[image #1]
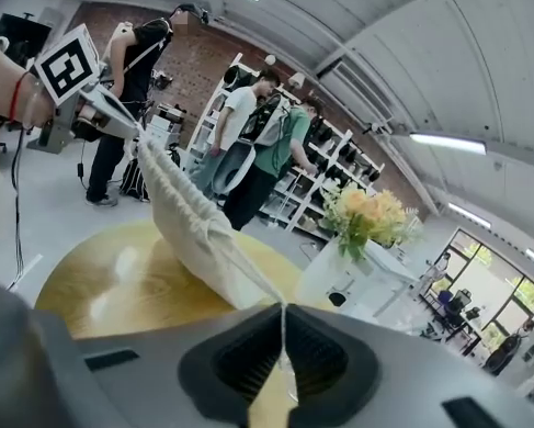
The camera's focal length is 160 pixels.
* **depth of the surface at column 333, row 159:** 2.54 m
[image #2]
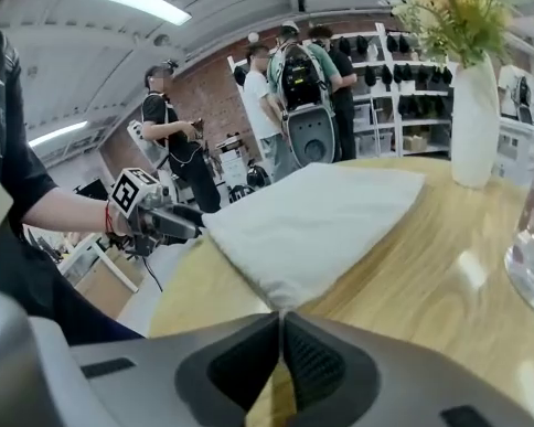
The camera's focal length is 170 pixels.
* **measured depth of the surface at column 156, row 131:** 1.01 m
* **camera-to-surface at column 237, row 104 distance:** 2.73 m
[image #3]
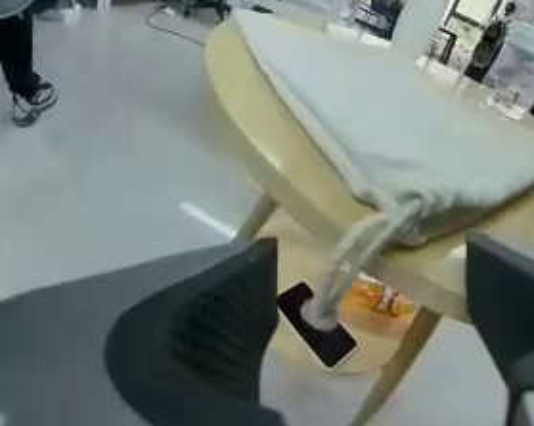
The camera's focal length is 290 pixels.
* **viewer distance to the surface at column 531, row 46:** 0.24 m
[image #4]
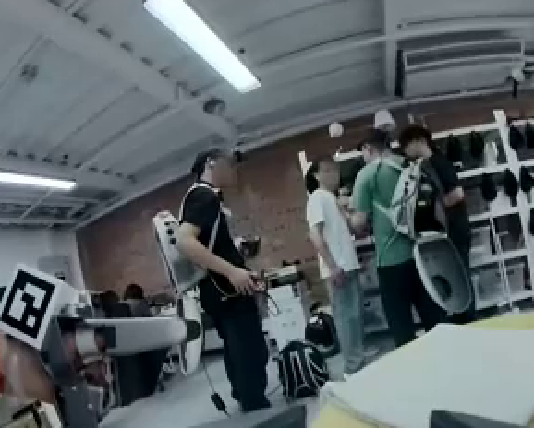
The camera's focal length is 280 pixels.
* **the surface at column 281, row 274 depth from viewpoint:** 3.06 m
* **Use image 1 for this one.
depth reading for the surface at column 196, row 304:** 0.25 m
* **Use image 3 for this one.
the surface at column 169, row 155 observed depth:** 1.31 m
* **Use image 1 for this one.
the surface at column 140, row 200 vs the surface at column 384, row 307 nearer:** the surface at column 384, row 307
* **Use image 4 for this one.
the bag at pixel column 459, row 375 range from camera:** 0.27 m
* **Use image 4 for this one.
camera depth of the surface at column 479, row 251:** 2.01 m
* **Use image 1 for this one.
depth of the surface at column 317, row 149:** 2.46 m
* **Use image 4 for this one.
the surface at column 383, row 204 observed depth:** 1.50 m
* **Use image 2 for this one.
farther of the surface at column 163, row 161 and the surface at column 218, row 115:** the surface at column 218, row 115
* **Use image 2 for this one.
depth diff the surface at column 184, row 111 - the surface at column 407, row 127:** 0.92 m
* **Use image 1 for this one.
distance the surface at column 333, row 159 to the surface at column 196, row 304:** 2.81 m
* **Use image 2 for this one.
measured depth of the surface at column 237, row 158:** 2.75 m
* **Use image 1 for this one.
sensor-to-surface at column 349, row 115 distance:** 2.83 m
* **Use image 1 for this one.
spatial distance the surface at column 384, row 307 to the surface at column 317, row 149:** 2.36 m
